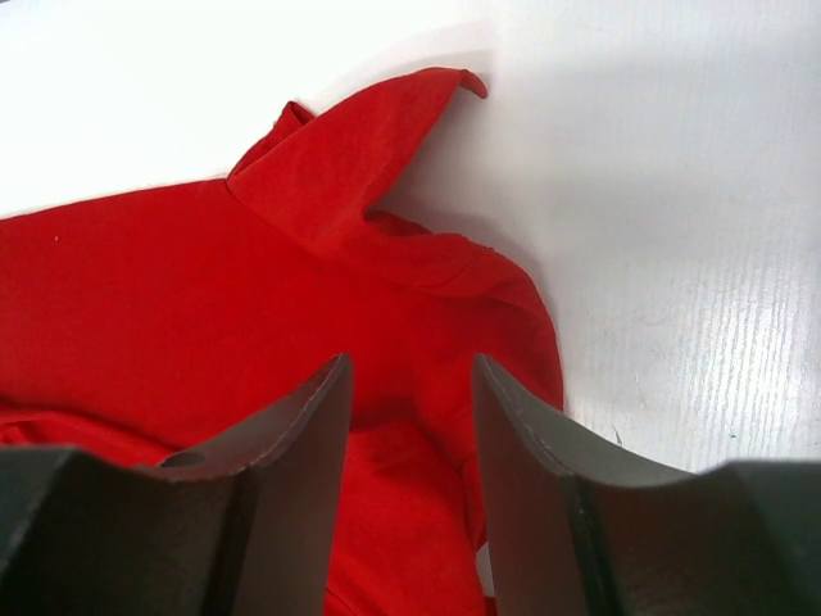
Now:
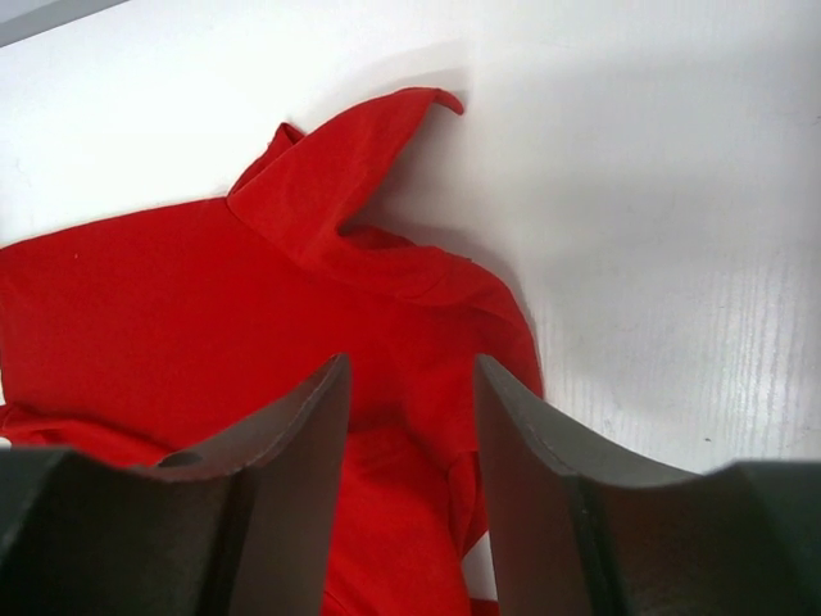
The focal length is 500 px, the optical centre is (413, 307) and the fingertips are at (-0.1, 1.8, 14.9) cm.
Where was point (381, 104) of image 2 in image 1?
[402, 84]
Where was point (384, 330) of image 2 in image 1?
[398, 321]
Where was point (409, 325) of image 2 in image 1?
[426, 316]
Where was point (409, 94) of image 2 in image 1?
[434, 74]
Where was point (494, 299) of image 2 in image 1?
[517, 290]
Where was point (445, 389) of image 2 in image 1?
[463, 383]
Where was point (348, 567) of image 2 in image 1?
[353, 566]
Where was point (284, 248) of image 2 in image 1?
[293, 234]
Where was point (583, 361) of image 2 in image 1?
[606, 354]
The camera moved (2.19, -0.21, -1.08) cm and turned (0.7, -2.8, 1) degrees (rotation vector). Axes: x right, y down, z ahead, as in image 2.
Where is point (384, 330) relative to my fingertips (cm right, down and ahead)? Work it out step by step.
In image 1: (398, 321)
Lens distortion: small
Corrected for the turn = (398, 321) rotated by (-0.7, 2.8, -1) degrees = (423, 327)
Parallax in x = 423 − 384 = 39 px
Pixels from centre = 423 − 413 = 10 px
Depth = (focal length × move right − pixels from centre × move ahead) / parallax = (500 × 2.19 − 10 × (-1.08)) / 39 = (1095 − (-10.8)) / 39 = 1105.8 / 39 = 28.4 cm
Right of the camera = (x − centre x) × depth / focal length = (384 − 413) × 28.4 / 500 = -1.6 cm
Down from the camera = (y − centre y) × depth / focal length = (330 − 307) × 28.4 / 500 = 1.3 cm
Offset = (right, down, depth) − fingertips = (-1.6, 1.3, 28.4) − (-0.1, 1.8, 14.9) = (-1.5, -0.5, 13.5) cm
Is that point where the fingertips would close? no
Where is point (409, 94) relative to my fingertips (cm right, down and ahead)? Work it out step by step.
In image 1: (434, 74)
Lens distortion: small
Corrected for the turn = (434, 74) rotated by (-0.7, 2.8, -1) degrees = (454, 80)
Parallax in x = 454 − 409 = 45 px
Pixels from centre = 454 − 413 = 41 px
Depth = (focal length × move right − pixels from centre × move ahead) / parallax = (500 × 2.19 − 41 × (-1.08)) / 45 = (1095 − (-44.28)) / 45 = 1139.28 / 45 = 25.3 cm
Right of the camera = (x − centre x) × depth / focal length = (409 − 413) × 25.3 / 500 = -0.2 cm
Down from the camera = (y − centre y) × depth / focal length = (94 − 307) × 25.3 / 500 = -10.8 cm
Offset = (right, down, depth) − fingertips = (-0.2, -10.8, 25.3) − (-0.1, 1.8, 14.9) = (-0.1, -12.6, 10.4) cm
Is that point where the fingertips would close? no
